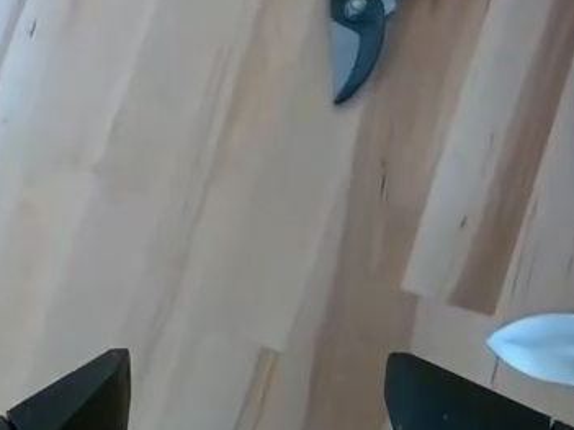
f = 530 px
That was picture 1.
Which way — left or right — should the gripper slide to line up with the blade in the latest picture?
Right
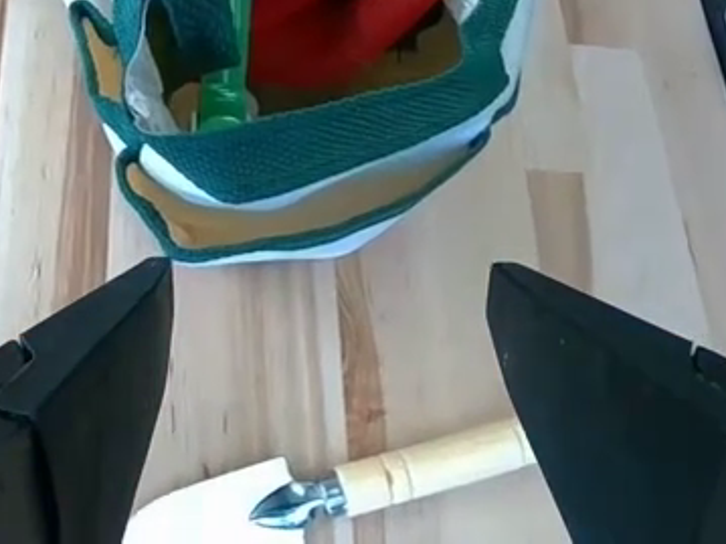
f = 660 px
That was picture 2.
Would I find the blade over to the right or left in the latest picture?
Left
